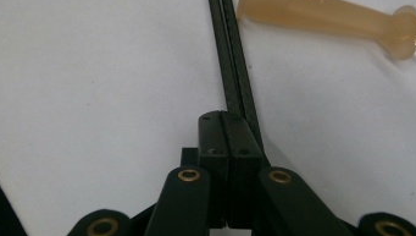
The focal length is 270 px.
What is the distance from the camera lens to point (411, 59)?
0.12 meters

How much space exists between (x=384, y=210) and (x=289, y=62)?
72 millimetres

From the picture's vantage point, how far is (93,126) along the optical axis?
11.9 cm

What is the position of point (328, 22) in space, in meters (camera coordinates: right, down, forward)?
(0.053, -0.042, 0.120)

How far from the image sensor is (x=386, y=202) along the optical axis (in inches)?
4.31

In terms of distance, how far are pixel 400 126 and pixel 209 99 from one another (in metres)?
0.08

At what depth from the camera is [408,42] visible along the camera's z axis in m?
0.12

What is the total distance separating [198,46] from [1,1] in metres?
0.11

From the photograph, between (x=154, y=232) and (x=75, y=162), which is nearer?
(x=154, y=232)

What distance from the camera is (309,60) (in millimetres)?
125

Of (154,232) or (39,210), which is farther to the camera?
(39,210)

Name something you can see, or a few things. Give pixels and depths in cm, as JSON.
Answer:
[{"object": "black chopsticks", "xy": [227, 45], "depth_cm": 12.6}]

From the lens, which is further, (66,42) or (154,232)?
(66,42)

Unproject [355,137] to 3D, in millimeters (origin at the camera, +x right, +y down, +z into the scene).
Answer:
(62, 8, 116)

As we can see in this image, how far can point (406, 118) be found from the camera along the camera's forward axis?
0.385ft

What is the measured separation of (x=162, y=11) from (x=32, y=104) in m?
0.08

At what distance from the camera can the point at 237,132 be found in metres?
0.09

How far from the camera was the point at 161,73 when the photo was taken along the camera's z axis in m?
0.12
